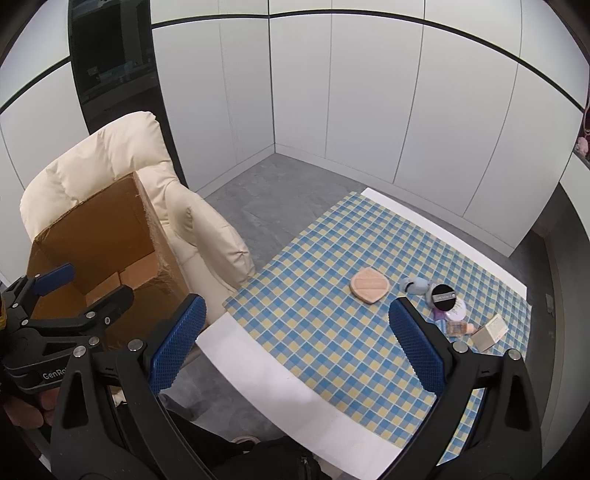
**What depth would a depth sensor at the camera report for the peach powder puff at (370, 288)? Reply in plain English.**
The peach powder puff at (370, 288) appears at a camera distance of 36.4 cm.

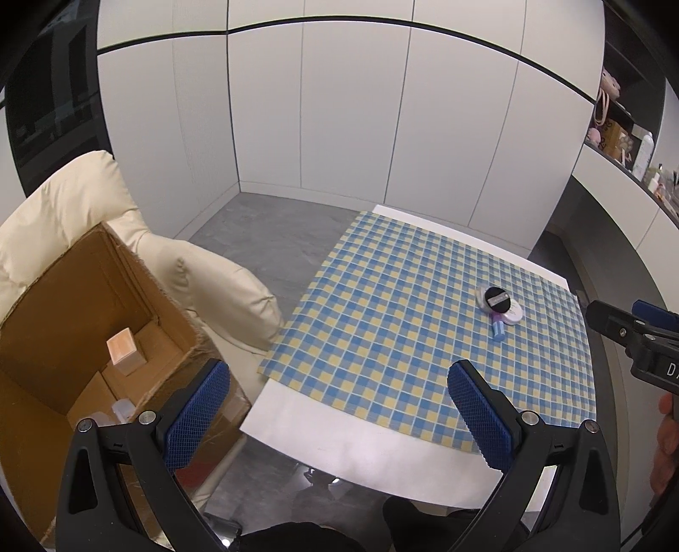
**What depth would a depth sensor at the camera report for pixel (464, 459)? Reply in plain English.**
Pixel (464, 459) appears at a camera distance of 24.4 cm.

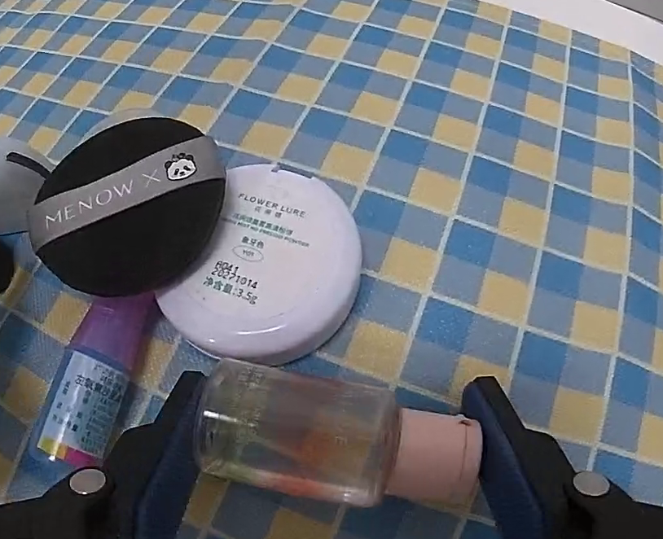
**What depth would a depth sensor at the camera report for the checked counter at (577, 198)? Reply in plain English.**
The checked counter at (577, 198) appears at a camera distance of 15.2 cm.

